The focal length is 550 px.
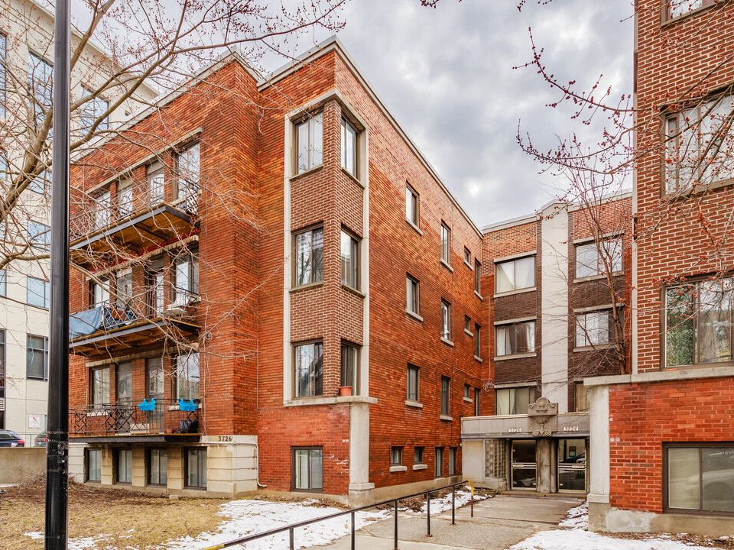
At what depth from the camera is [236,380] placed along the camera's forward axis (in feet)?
50.8

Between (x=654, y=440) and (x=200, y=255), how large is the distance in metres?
12.9

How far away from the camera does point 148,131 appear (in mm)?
19374

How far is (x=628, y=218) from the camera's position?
22.8 metres

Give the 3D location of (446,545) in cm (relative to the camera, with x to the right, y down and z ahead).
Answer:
(148, 507, 1040)

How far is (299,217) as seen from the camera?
16532mm

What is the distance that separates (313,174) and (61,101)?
11028 mm

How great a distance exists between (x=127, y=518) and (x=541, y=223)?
74.3 feet

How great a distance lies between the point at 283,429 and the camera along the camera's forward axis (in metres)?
15.6

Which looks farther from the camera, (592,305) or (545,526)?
(592,305)

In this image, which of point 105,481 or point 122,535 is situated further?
point 105,481

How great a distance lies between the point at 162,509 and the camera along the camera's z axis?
12.7m

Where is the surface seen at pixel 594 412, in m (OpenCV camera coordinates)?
(4.67, 2.83, 11.49)

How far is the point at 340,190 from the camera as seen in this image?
1617 centimetres

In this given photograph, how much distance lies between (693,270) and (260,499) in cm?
1170

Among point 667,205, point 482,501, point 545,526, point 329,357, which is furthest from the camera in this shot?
point 482,501

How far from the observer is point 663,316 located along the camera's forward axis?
11.2 metres

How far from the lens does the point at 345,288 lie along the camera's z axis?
1601 cm

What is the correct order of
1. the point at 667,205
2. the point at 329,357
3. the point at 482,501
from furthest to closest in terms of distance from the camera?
the point at 482,501, the point at 329,357, the point at 667,205

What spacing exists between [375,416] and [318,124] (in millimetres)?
8933

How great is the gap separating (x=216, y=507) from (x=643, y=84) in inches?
537

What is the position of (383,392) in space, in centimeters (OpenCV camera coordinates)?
(51, 365, 1724)
